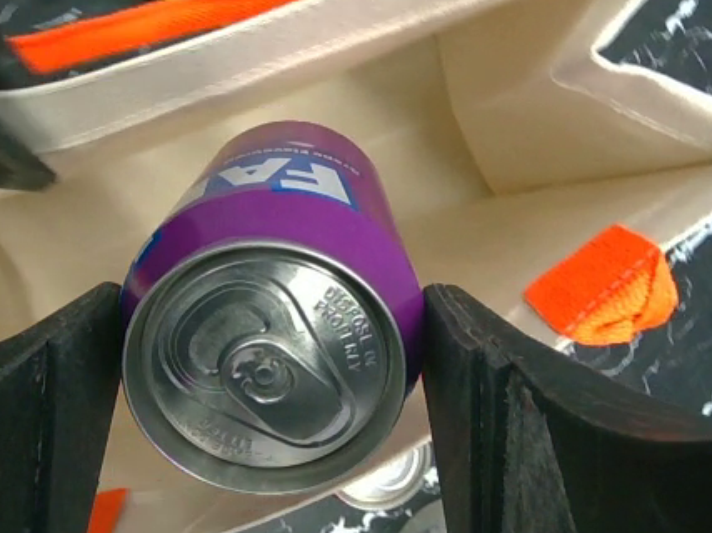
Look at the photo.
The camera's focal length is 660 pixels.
Find a can and give the pixel.
Answer: (272, 357)
Straight-line distance, pixel (577, 370) to pixel (210, 19), in inches? Just the number.
Answer: 10
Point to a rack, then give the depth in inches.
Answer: Not in the image
